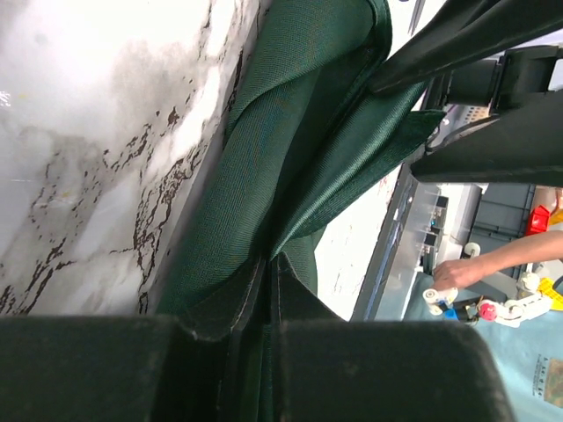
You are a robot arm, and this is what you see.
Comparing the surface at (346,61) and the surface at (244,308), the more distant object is the surface at (346,61).
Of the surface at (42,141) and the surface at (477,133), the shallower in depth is the surface at (42,141).
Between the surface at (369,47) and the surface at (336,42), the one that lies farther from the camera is the surface at (369,47).
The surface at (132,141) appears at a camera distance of 8.7 cm.
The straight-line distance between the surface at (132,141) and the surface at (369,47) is 11.7 cm.
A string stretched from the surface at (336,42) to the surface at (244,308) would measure 10.0 cm.
